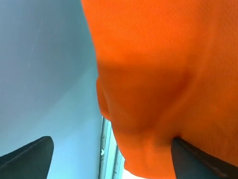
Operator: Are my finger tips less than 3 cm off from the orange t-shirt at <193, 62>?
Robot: no
